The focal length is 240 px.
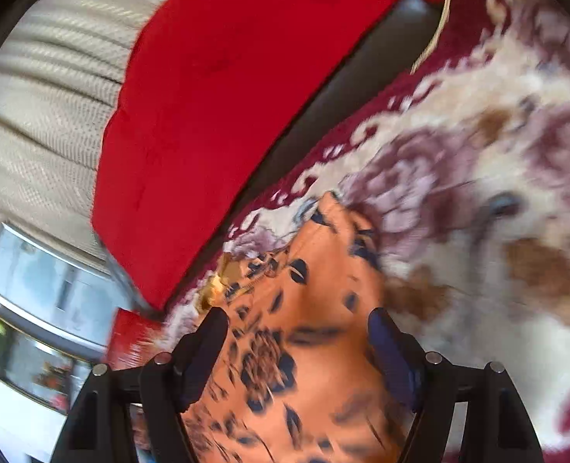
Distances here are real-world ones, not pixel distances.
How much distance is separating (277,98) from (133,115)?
439 mm

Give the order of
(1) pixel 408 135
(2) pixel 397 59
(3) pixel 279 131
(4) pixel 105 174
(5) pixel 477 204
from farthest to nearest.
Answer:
(4) pixel 105 174 → (3) pixel 279 131 → (2) pixel 397 59 → (1) pixel 408 135 → (5) pixel 477 204

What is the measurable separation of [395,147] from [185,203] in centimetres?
47.3

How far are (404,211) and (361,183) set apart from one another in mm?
61

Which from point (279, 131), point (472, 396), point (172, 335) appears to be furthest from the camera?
point (172, 335)

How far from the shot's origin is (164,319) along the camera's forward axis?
0.71m

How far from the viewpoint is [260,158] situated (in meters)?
0.41

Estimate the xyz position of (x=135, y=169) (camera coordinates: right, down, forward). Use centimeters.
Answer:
(-42.4, -18.1, 56.5)

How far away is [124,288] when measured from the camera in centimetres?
107.8

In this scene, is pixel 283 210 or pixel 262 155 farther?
pixel 262 155

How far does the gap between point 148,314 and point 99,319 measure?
0.61 meters

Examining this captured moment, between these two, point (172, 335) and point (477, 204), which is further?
point (172, 335)

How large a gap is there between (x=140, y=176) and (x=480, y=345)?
734mm

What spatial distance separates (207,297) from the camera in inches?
13.63

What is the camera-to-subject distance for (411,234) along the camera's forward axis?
0.501ft

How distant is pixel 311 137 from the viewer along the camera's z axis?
36.0cm

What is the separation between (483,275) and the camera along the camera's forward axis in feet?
0.33

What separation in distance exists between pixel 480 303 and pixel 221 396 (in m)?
0.24

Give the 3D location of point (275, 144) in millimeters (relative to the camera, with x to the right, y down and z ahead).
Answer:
(-17, -151, 394)

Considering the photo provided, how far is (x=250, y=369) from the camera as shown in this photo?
0.18 m

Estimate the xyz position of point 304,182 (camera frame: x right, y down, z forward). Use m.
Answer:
(0.024, -0.063, 0.302)

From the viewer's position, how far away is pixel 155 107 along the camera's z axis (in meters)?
0.46

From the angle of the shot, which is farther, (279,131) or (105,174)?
(105,174)
